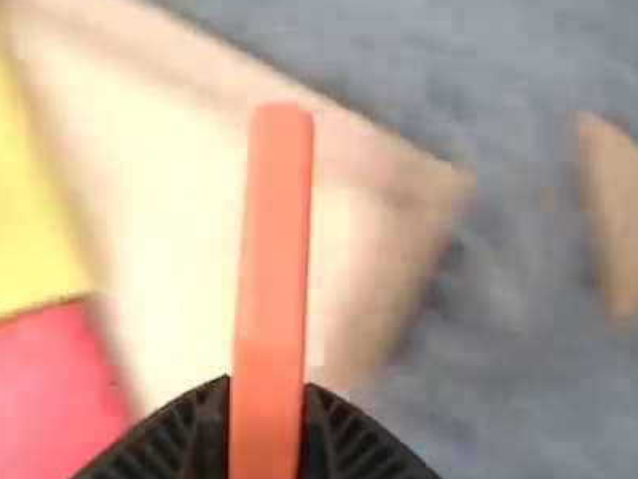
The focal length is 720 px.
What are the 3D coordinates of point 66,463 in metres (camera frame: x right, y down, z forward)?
(-0.056, 0.050, 0.157)

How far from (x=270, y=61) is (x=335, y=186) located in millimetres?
31

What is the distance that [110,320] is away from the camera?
162mm

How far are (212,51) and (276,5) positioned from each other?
0.060ft

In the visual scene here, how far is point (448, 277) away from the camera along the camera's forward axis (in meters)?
0.167

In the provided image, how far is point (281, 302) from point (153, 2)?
0.286 ft

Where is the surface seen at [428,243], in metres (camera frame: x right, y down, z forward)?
(0.025, 0.001, 0.165)

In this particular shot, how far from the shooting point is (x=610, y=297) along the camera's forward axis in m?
0.166

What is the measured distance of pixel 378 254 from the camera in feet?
0.528

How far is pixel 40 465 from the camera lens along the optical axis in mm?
156

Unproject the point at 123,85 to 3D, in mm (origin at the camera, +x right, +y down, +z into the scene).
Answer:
(-42, -33, 157)

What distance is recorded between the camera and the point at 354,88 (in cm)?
16.4

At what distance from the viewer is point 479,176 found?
0.166 metres

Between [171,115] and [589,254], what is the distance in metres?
0.099

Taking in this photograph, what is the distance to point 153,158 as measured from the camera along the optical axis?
161 millimetres

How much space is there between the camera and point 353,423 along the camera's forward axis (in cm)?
11.1

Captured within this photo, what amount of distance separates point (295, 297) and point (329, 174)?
59 millimetres
